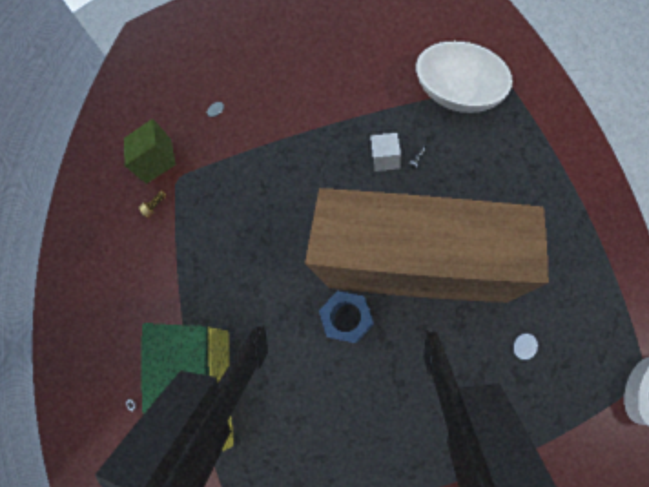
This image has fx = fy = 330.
(1) Camera-to-nut @ <329, 316> range in inches? Digits only.
Solution: 8.6
(2) How far are the bowl @ <463, 77> and the coin @ <525, 345> from each other in inches? Digits only.
Solution: 10.0
(3) Straight-line distance, the cube @ <385, 152> to the nut @ <329, 316> in inches? Digits only.
Solution: 5.1
(4) Which sits closer to the camera, the bolt @ <150, 207> or the sponge @ <181, 354>, in this frame?
Solution: sponge
(5) Camera distance of the spot at pixel <217, 217> in inches? Digits only.
Solution: 11.0
